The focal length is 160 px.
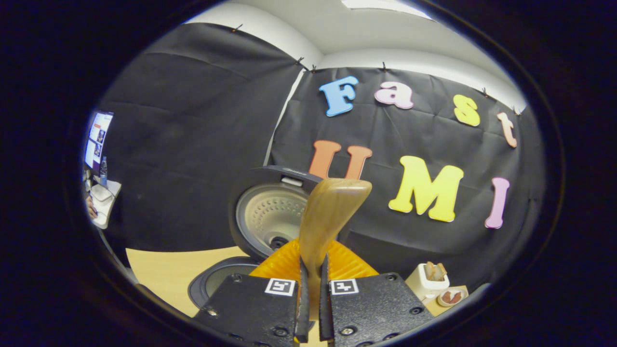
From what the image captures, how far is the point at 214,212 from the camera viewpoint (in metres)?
0.818

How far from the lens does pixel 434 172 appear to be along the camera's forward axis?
22.33 inches

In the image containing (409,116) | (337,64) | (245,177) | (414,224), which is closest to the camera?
(245,177)

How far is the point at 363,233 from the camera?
0.651 meters

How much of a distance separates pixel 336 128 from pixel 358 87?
393 mm

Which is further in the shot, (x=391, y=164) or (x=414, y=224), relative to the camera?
(x=391, y=164)

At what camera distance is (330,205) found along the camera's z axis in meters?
0.083

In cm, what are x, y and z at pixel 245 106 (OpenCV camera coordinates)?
(-41.3, -51.6, 83.3)

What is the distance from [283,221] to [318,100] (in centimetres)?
94.9

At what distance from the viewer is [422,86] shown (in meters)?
0.636

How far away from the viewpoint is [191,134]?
2.516 ft

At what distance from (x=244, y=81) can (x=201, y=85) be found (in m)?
0.334

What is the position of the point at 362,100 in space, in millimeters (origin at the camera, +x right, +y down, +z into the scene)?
(322, -527, 797)

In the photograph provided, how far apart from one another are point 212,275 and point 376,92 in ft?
3.801

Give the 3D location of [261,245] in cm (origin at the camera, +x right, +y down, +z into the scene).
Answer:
(-9.8, 15.8, 28.1)

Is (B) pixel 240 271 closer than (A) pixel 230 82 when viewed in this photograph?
Yes

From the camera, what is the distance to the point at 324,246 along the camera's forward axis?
3.54 inches

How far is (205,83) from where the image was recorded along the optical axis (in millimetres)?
712

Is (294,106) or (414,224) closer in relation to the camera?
(414,224)

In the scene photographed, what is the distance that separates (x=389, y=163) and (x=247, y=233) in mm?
685

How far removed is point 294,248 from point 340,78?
1.199 meters

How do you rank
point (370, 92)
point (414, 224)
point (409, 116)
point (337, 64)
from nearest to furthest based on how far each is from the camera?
point (414, 224) < point (409, 116) < point (370, 92) < point (337, 64)

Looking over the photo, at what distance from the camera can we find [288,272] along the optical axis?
3.21 inches
